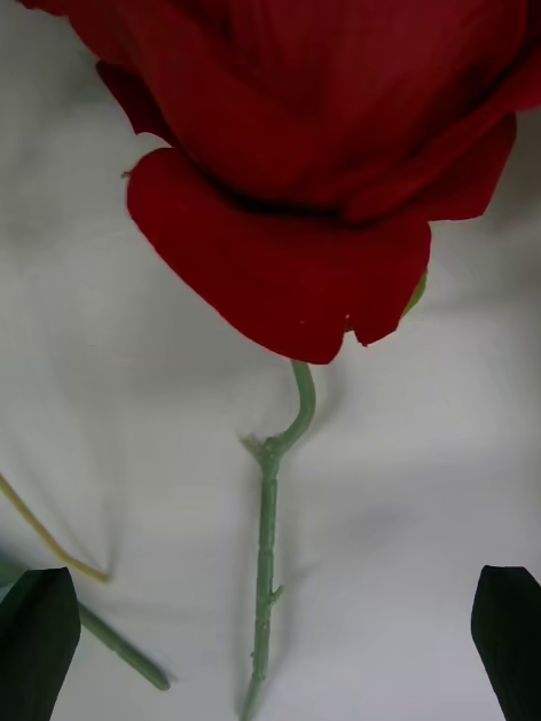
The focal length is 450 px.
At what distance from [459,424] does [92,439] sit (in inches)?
4.87

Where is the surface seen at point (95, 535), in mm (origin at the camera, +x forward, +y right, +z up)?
(180, -71, -71)

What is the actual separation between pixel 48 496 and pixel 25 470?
0.01m

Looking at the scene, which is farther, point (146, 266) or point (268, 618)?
point (268, 618)

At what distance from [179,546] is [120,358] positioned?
0.08 meters

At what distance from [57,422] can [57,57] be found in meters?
0.11

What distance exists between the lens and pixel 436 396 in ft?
0.45

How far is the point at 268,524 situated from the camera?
0.17 metres

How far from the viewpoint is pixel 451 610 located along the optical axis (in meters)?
0.17

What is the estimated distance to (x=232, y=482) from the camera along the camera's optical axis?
6.29 inches

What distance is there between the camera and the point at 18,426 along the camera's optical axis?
16.1cm

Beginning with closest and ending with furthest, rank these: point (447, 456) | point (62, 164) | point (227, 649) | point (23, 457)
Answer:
point (62, 164), point (447, 456), point (23, 457), point (227, 649)

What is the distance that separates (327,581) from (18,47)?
7.71 inches

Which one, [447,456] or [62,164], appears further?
[447,456]

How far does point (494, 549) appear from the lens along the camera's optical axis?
158 millimetres

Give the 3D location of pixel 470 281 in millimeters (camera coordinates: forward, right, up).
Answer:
(120, 53, 21)

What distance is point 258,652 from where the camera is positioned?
0.653 ft

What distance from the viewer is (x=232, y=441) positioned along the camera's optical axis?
0.15 m

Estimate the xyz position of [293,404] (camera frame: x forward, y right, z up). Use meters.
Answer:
(0.143, 0.007, -0.014)

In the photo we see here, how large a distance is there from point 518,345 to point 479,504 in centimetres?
5.8

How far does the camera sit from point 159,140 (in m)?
0.12

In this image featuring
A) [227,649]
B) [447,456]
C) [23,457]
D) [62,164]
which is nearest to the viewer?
[62,164]
